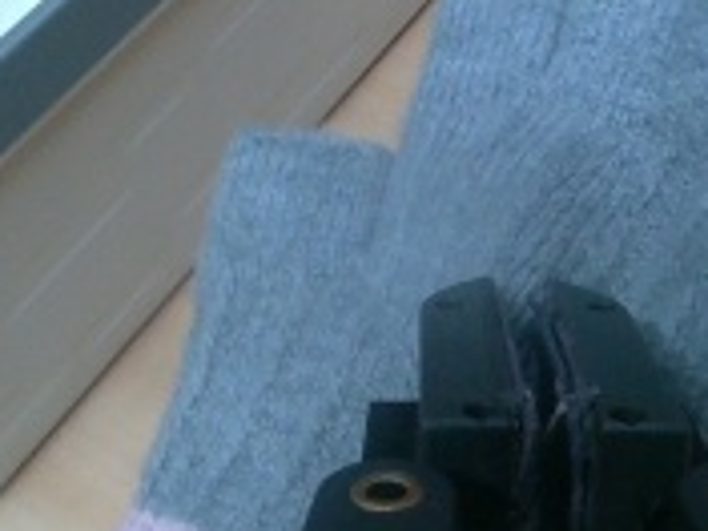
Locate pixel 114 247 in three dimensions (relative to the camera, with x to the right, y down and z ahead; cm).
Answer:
(-5.4, -0.4, 20.7)

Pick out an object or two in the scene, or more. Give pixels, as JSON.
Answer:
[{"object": "grey glove", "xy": [705, 118]}]

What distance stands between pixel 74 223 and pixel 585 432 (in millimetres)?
144

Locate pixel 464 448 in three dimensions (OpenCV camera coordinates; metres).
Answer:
(0.010, 0.016, 0.074)

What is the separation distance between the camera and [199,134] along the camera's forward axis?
21.3cm

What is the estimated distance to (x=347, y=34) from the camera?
0.804ft

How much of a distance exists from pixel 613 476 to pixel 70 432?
174 millimetres

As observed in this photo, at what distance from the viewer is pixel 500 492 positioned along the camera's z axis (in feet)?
0.245

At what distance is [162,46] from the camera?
19.1cm

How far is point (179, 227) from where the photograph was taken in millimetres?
222

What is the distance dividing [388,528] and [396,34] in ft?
0.723

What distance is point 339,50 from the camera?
24.5 cm

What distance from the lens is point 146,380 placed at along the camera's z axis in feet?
0.727

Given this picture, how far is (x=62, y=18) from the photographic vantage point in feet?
0.548
